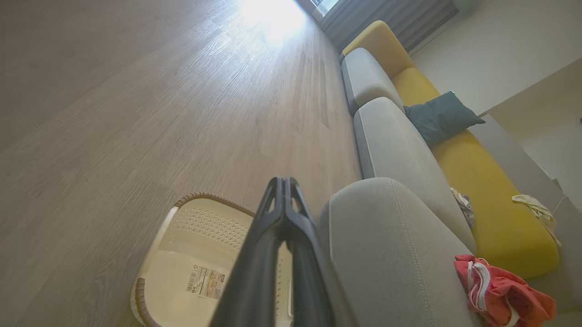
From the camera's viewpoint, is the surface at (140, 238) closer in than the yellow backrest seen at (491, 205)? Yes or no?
yes
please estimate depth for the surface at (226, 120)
about 0.793m
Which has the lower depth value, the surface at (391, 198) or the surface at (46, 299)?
the surface at (46, 299)
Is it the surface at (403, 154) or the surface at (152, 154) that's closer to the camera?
the surface at (152, 154)
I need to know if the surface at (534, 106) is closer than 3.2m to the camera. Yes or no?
yes
